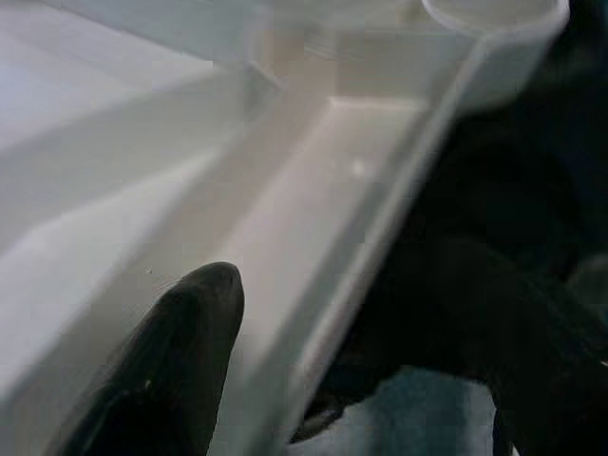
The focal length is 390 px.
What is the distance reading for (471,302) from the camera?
8.5 centimetres

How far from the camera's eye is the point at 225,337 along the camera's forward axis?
0.275 feet

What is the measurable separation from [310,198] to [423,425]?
0.297ft

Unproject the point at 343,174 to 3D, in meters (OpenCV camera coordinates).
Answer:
(0.015, -0.022, 0.164)

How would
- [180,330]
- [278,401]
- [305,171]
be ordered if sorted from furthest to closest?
[305,171] → [278,401] → [180,330]

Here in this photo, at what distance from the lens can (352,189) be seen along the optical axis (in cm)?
16.0

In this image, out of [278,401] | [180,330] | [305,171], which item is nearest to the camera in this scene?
[180,330]

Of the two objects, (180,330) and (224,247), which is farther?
(224,247)

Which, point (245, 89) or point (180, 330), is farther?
point (245, 89)

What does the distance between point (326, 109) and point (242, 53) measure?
47mm

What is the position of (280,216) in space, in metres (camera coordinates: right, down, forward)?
(-0.011, -0.004, 0.153)

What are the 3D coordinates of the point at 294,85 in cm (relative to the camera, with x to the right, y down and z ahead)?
(-0.7, -6.5, 17.7)

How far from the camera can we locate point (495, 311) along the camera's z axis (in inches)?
3.03

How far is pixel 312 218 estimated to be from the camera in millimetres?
153

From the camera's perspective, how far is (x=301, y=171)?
165 millimetres

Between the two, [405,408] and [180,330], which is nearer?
[180,330]

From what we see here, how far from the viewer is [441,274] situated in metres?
0.10

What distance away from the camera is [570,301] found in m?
0.07

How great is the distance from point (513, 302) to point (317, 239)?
0.08m

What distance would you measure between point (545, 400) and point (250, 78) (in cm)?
16.1

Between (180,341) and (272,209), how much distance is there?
0.311 ft

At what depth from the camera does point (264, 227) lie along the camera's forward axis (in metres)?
0.15

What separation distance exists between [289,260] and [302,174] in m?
0.04
